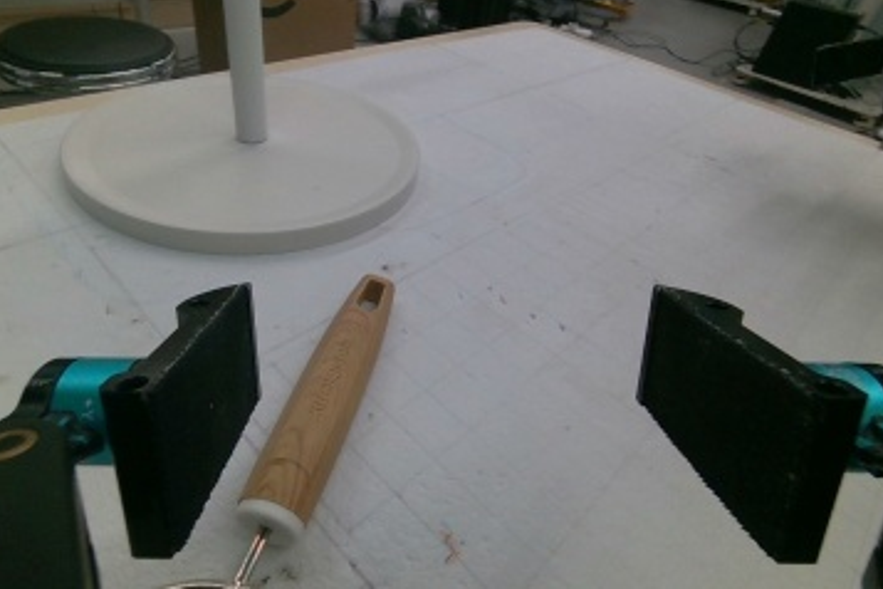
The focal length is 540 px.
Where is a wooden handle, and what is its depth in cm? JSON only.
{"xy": [298, 459], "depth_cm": 16.1}
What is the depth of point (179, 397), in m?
0.074
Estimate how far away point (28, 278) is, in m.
0.232
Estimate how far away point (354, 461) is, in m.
0.185
